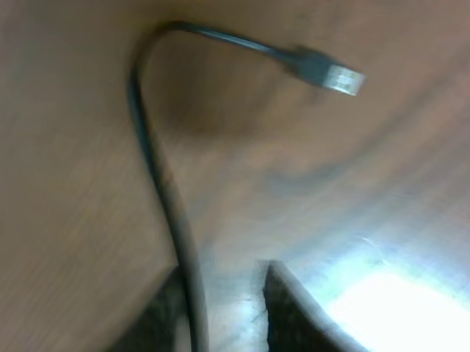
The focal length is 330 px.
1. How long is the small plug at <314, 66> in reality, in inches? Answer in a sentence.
The real-world length of the small plug at <314, 66> comes to approximately 1.5 in.
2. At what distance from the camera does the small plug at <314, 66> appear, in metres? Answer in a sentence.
The depth of the small plug at <314, 66> is 0.176 m.
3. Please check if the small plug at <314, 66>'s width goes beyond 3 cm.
Nope
